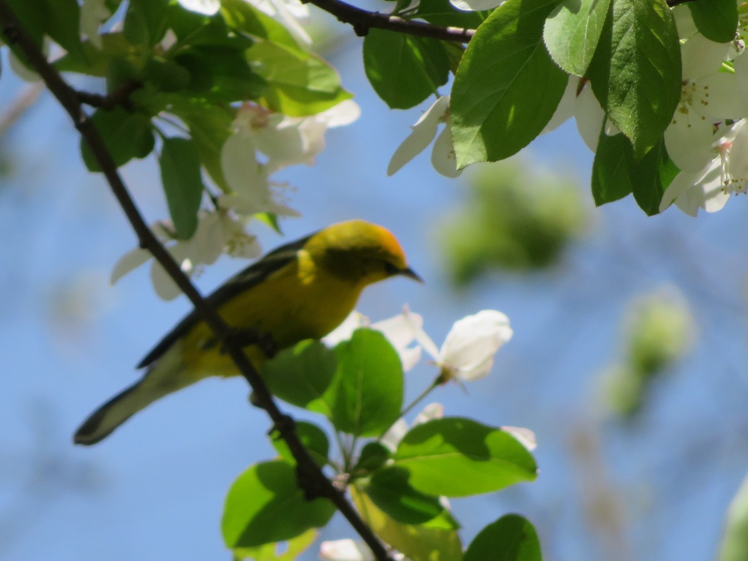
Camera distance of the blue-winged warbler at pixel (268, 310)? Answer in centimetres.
41.0 cm.

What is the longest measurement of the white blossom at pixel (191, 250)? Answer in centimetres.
3.7 cm.

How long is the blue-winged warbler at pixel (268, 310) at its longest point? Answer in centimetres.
12.6 cm.

